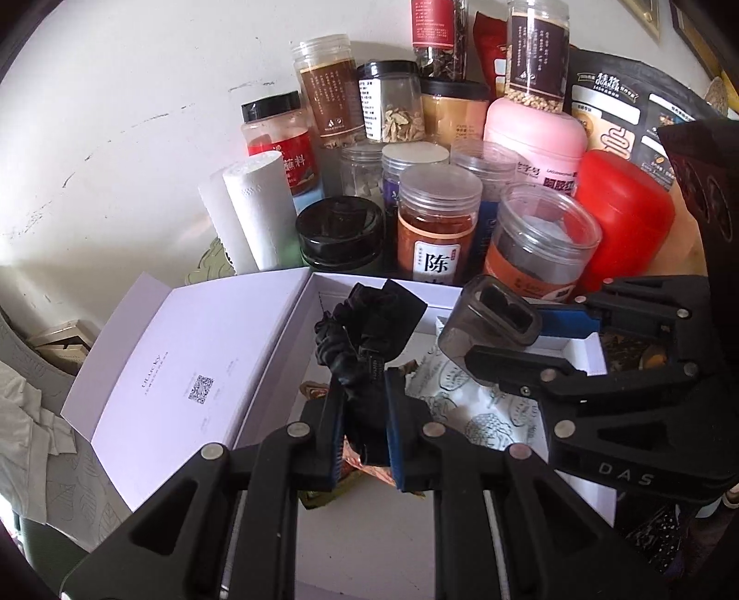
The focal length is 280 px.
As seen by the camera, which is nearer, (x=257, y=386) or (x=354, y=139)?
(x=257, y=386)

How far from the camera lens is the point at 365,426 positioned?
0.309 ft

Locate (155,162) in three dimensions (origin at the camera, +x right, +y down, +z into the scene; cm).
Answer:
(-29.8, -19.5, 28.7)

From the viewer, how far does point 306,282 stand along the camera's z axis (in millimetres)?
231

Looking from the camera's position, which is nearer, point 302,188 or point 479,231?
point 479,231

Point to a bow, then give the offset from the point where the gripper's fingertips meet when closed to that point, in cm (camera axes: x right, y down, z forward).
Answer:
(370, 323), offset (0.2, -2.4, -0.1)

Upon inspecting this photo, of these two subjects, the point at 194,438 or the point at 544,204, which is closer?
the point at 194,438

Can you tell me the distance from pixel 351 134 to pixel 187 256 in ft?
1.11

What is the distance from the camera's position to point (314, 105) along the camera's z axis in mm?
249

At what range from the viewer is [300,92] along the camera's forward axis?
0.25 meters

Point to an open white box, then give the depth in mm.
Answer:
(324,289), 247 mm

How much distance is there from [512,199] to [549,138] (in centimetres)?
9.0

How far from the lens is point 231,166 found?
0.722 feet

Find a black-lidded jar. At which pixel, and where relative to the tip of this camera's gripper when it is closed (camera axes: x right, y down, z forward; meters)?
[340, 231], offset (-0.021, -0.093, 0.106)

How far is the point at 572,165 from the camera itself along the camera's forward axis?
202mm

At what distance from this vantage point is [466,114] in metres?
0.25

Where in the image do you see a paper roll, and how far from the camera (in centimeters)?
(259, 208), 22.6 centimeters

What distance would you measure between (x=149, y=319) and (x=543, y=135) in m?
0.51

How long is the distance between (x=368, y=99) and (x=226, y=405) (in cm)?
29.8

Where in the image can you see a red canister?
[624, 217]

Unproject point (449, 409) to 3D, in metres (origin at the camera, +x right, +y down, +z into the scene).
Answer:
(0.054, 0.071, 0.169)

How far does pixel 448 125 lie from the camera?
26.2 cm
